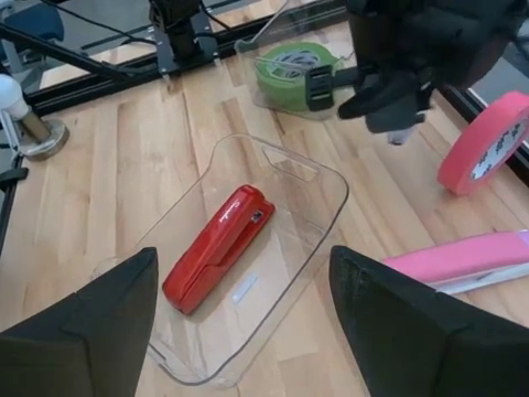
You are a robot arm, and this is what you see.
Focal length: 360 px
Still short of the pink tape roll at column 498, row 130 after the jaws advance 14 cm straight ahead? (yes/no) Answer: Yes.
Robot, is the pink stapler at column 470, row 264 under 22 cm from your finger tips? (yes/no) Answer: No.
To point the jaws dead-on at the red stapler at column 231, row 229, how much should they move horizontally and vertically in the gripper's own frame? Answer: 1.2 cm to the right and 12.4 cm down.
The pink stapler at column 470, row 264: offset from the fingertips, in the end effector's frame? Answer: 22.6 cm to the right, 11.3 cm down and 18.9 cm forward.
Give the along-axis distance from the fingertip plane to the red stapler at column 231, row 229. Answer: 28.6 cm.
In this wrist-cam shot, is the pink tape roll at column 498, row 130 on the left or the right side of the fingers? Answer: Right.
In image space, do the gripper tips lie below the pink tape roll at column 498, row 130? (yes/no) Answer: Yes.
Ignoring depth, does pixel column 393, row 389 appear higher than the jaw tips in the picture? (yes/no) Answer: No.
